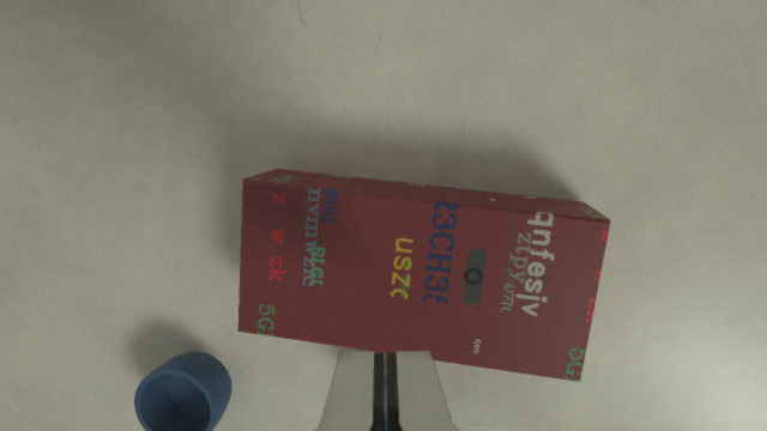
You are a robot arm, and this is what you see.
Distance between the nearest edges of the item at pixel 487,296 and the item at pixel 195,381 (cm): 3.4 centimeters
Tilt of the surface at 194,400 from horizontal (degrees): 0°
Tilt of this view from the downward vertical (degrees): 14°
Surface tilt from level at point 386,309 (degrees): 0°
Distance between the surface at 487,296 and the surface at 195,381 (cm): 11.1 centimeters
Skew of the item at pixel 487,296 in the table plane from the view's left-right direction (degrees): 5°
